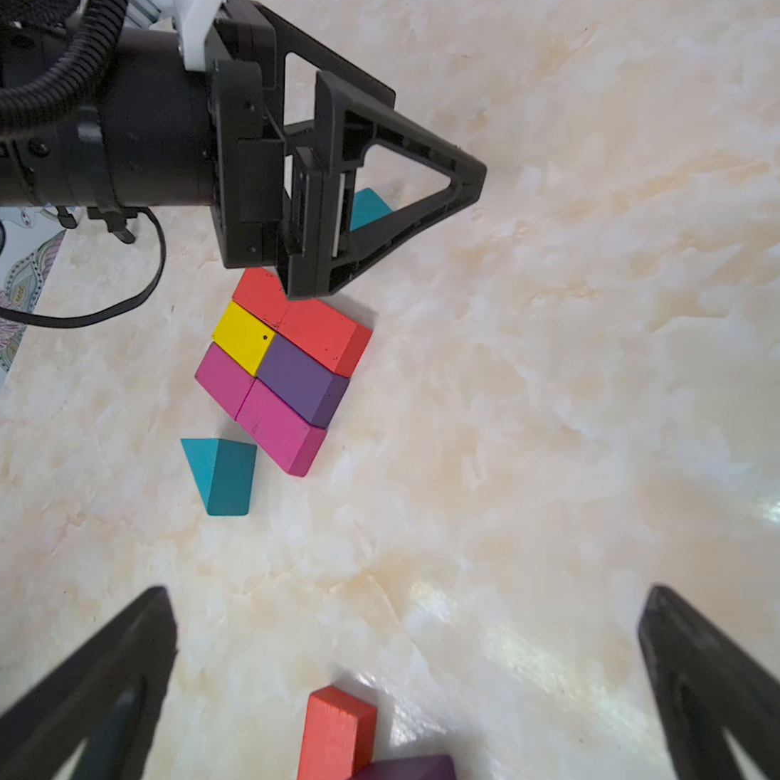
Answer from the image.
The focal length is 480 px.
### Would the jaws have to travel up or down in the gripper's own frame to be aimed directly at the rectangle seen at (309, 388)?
Down.

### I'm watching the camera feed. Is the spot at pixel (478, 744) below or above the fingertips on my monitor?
Below.

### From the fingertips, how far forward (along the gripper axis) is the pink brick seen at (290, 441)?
159 millimetres.

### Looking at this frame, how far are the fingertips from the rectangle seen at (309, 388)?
192 millimetres.

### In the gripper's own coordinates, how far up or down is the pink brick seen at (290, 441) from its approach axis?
Down: 78 millimetres.

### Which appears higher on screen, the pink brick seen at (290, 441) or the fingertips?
The pink brick seen at (290, 441).

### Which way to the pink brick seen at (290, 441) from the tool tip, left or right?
Left.

